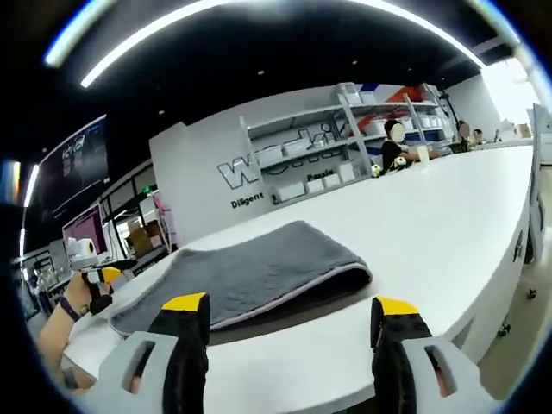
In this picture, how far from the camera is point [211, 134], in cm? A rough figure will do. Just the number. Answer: 259
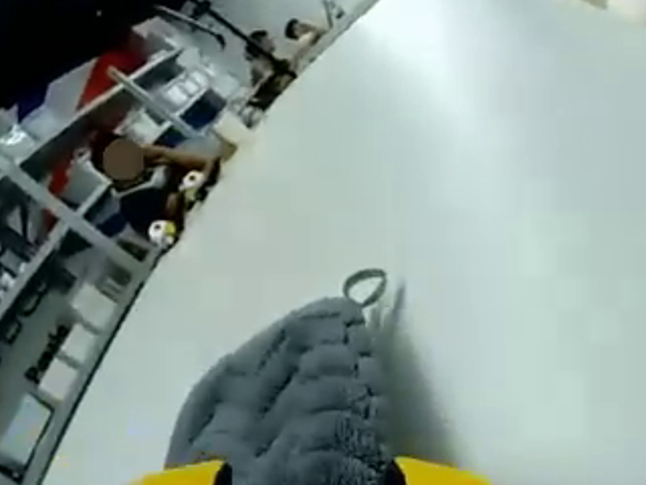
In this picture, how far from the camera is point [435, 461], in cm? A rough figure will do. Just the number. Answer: 15
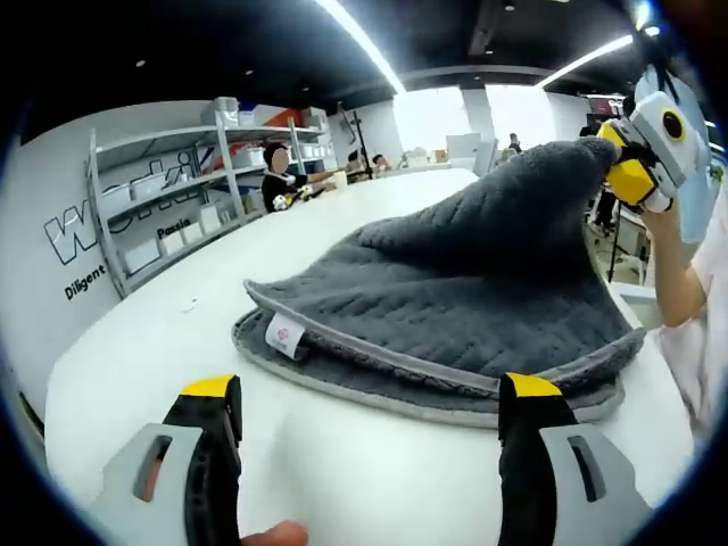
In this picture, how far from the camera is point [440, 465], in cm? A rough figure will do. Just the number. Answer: 9
